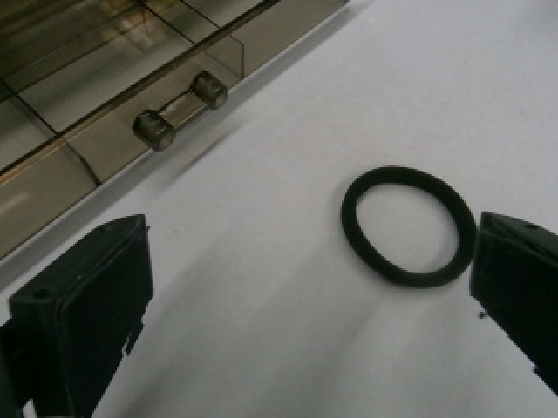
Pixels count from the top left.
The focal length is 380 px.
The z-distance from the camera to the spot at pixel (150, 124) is 12.1 centimeters.
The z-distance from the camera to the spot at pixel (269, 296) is 12.3 centimeters.
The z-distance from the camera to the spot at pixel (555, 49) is 19.3 centimeters.
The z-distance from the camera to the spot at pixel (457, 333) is 12.4 centimeters.
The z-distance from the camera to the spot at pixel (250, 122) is 15.4 centimeters.
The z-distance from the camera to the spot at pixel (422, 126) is 16.1 centimeters.
